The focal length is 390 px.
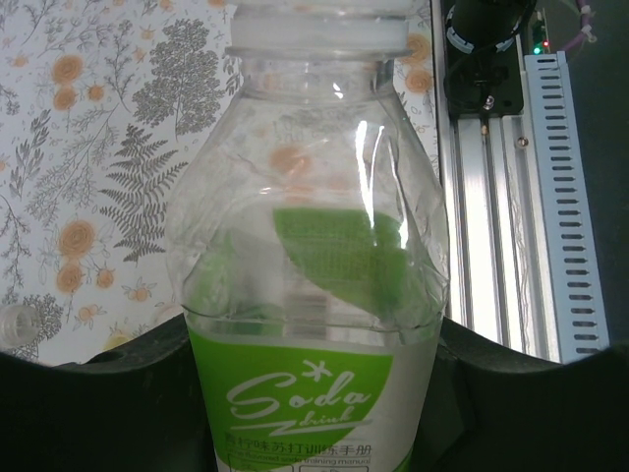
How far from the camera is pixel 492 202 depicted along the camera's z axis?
0.363 meters

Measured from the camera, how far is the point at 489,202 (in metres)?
0.363

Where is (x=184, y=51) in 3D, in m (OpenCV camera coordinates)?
(-0.147, -0.216, 0.445)

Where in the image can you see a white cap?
(319, 25)

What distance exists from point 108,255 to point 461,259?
0.347 meters

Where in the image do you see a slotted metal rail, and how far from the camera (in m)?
(501, 197), 0.363 m

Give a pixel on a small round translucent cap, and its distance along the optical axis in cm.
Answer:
(14, 325), 34.6 cm

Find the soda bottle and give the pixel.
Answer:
[314, 246]

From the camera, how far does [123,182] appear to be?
0.411 m

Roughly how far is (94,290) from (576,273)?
45.5cm

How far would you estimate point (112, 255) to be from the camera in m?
0.391

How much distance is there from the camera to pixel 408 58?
41.2cm

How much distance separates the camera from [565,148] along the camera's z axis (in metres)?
0.369

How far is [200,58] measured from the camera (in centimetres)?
44.0

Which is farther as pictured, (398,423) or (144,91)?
(144,91)

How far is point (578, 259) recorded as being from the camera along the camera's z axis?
34.1 centimetres

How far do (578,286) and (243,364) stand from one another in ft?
1.186

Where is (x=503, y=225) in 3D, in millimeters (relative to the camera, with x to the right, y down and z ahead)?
(179, -10, 356)

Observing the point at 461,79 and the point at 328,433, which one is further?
the point at 461,79

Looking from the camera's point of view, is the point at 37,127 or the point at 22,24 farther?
the point at 22,24

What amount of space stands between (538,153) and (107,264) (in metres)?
0.440
